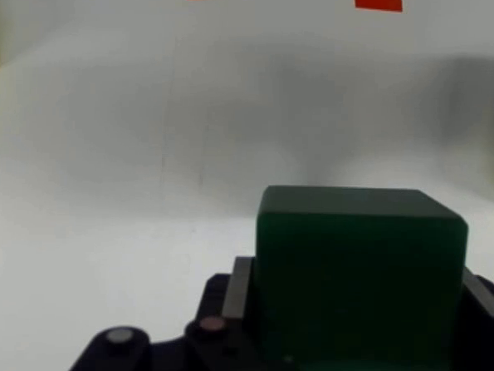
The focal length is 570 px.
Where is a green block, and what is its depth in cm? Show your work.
Position in the image: (361, 291)
Endpoints: (249, 285), (457, 307)
Size in pixels = sqrt((457 - 249)**2 + (307 - 285)**2) = 209 px
Actual size ~ 5.2 cm
Distance = focal length * actual size / size in pixels = 570 * 5.2 / 209 = 14.2 cm
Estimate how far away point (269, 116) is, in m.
0.243
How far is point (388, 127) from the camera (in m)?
0.242
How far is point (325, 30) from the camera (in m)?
0.233
